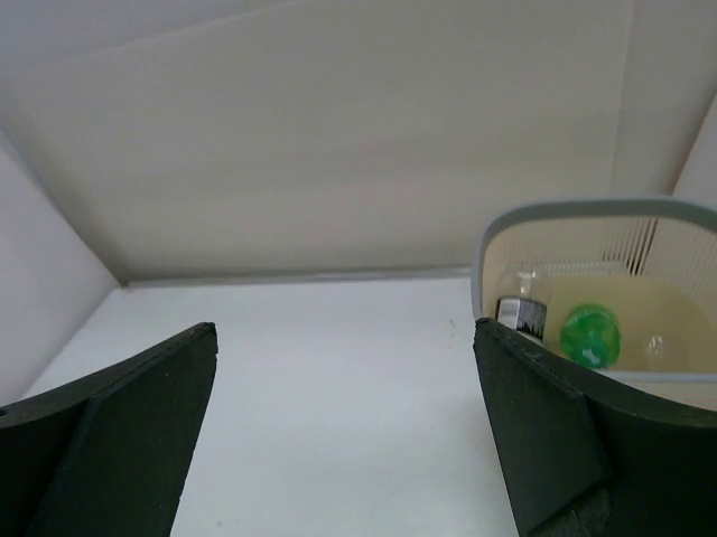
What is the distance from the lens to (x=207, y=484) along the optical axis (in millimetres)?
645

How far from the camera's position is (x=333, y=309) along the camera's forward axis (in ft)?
2.870

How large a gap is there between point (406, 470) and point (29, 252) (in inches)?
34.85

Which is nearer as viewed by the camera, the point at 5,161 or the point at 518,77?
the point at 518,77

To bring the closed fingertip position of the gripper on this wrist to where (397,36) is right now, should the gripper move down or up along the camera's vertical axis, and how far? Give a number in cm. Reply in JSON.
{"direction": "up", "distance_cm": 37.0}

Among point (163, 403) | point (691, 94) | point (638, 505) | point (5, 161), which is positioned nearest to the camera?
point (638, 505)

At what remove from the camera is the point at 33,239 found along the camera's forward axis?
0.937 m

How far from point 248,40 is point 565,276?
0.590m

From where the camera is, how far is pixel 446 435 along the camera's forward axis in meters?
0.629

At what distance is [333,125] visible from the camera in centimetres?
76.6

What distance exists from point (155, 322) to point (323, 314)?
383 mm

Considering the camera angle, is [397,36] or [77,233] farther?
[77,233]

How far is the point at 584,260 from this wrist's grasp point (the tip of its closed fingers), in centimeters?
46.5

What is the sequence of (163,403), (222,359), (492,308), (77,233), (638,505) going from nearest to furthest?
(638,505) < (163,403) < (492,308) < (222,359) < (77,233)

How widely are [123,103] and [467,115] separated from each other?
2.036 feet

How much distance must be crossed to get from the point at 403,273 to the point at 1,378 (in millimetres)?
811

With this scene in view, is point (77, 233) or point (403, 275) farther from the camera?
point (77, 233)

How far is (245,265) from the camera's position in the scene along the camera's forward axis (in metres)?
1.032

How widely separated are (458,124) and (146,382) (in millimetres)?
712

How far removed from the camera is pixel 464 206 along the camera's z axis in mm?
826

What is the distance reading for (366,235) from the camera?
912 mm

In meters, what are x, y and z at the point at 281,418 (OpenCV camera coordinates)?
(-0.126, 0.236, 0.706)

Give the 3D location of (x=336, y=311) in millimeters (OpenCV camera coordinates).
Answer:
(-47, 78, 868)

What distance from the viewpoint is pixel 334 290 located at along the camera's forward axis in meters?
0.916

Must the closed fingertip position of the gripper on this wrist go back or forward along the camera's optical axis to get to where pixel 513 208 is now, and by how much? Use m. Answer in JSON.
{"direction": "forward", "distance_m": 0.344}

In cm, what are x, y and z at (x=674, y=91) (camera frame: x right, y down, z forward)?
(45.8, -26.4, 63.8)

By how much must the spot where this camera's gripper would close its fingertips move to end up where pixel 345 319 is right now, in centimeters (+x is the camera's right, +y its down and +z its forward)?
(-2.4, 7.2, 69.7)
